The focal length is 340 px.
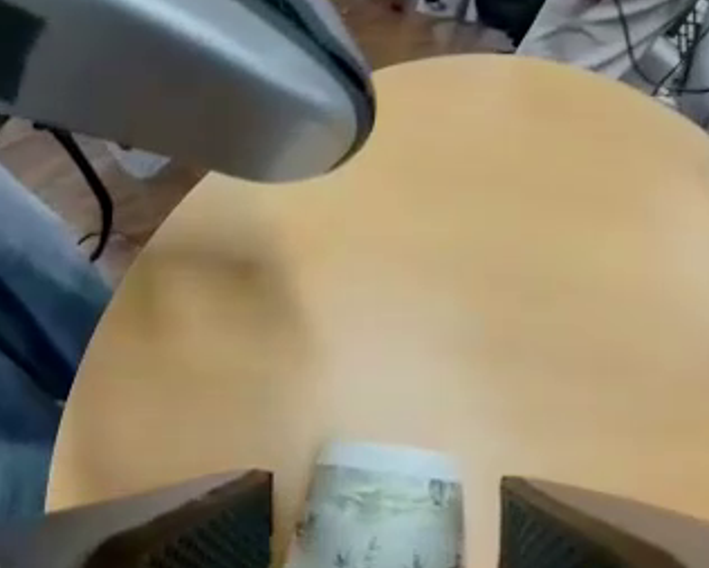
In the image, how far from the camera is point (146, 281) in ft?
0.596

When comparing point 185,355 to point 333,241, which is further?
point 333,241

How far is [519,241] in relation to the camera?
0.210 metres

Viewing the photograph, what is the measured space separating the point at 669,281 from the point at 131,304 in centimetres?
37.8

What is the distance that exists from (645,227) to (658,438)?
0.177 metres

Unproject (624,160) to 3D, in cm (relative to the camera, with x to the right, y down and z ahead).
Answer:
(26.6, -12.8, 27.0)

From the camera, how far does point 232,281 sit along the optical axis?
0.605ft

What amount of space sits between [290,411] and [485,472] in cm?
10.0

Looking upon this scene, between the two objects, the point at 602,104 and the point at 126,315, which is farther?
the point at 602,104

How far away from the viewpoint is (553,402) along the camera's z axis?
161 mm

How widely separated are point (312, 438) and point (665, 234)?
32.6 cm

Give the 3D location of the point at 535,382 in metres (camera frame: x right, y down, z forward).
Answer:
(0.099, 0.054, 0.166)

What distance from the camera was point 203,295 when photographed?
0.180 metres

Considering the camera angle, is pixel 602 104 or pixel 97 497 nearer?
pixel 97 497

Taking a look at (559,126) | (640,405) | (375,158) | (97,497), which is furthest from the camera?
(559,126)

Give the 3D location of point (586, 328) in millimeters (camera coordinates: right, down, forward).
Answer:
(145, 27, 183)

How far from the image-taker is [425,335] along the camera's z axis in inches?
6.92

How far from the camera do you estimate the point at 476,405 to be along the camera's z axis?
159 mm

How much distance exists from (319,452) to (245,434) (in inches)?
1.43

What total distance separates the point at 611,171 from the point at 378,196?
230mm

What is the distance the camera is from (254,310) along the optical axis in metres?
0.178

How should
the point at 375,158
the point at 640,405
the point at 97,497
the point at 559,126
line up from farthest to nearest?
1. the point at 559,126
2. the point at 375,158
3. the point at 640,405
4. the point at 97,497

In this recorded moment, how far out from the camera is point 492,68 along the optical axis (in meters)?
0.317
